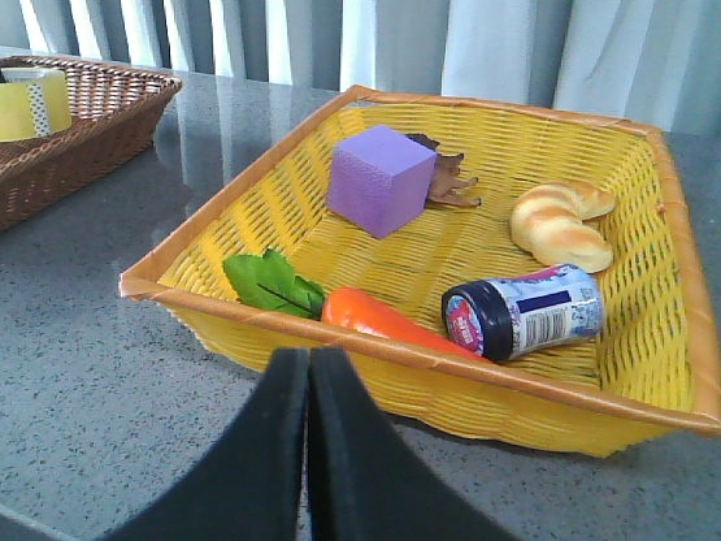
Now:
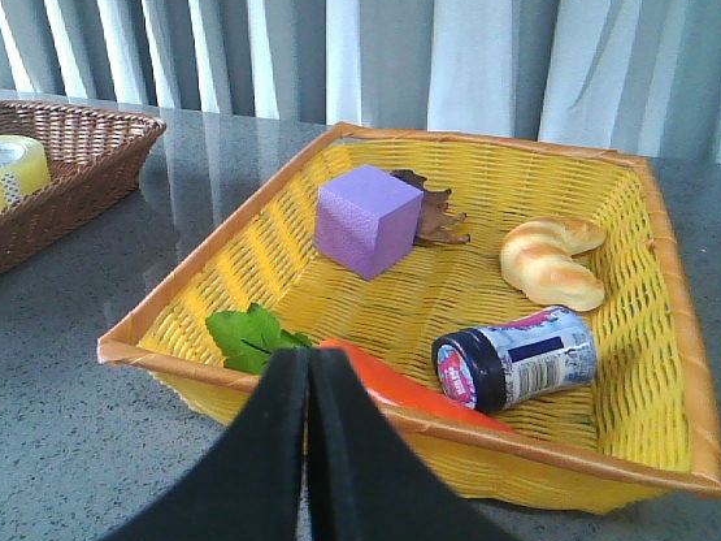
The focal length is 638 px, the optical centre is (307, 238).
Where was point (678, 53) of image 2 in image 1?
[696, 27]
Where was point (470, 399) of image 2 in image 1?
[478, 348]
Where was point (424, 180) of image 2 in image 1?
[437, 144]
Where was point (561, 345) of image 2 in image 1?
[569, 299]
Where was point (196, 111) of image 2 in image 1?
[210, 74]
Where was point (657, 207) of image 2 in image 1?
[669, 173]
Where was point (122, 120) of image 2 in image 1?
[138, 77]
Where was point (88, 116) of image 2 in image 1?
[105, 73]
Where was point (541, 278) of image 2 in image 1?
[550, 240]
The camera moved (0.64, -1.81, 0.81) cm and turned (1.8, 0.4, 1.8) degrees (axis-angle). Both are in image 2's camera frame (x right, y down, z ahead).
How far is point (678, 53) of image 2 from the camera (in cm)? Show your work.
In image 1: (696, 27)
Lens distortion: small
With the camera's turn undone = (696, 27) rotated by (-1.8, -0.4, -1.8) degrees = (680, 38)
Disparity in y = 38 - 53 = -15 px
Pixels from centre = 38 - 238 = -200 px
Depth = (focal length * move down - pixels from centre * move ahead) / disparity = (638 * (-1.81) - (-200) * 0.81) / (-15) = (-1154.78 - (-162)) / (-15) = -992.78 / (-15) = 66.2 cm
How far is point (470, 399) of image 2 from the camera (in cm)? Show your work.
In image 1: (478, 348)
Lens distortion: small
With the camera's turn undone = (478, 348) rotated by (-1.8, -0.4, -1.8) degrees = (478, 363)
Disparity in y = 363 - 399 = -36 px
Pixels from centre = 363 - 238 = 125 px
Depth = (focal length * move down - pixels from centre * move ahead) / disparity = (638 * (-1.81) - 125 * 0.81) / (-36) = (-1154.78 - 101.25) / (-36) = -1256.03 / (-36) = 34.9 cm
